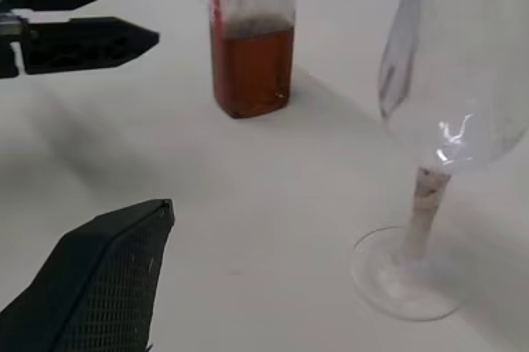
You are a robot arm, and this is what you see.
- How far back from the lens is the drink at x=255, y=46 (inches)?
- About 14.7 in.
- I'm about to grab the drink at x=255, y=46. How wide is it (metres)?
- About 0.056 m.
